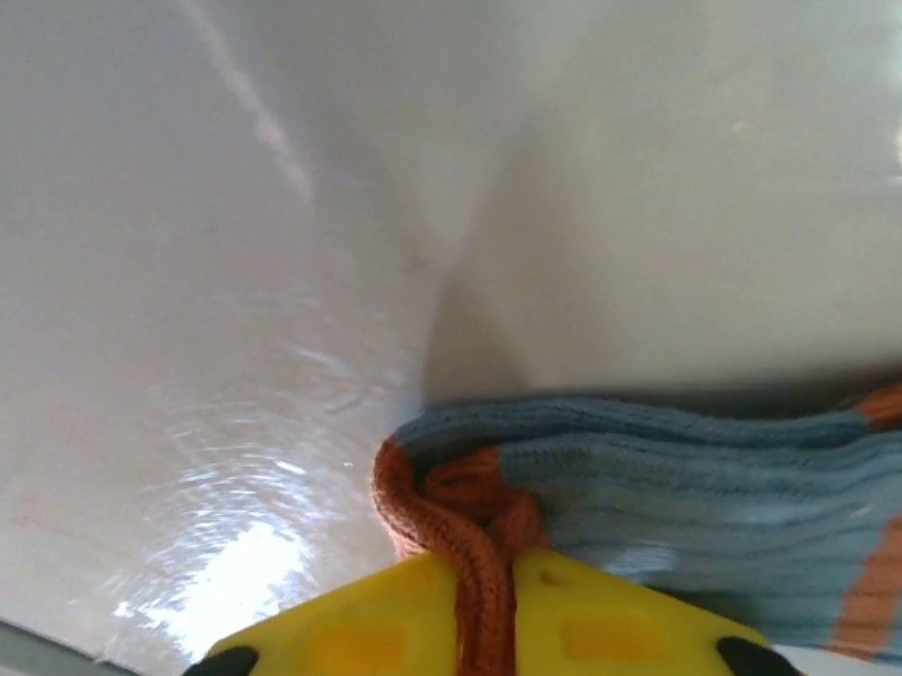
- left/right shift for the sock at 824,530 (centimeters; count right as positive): 5.2
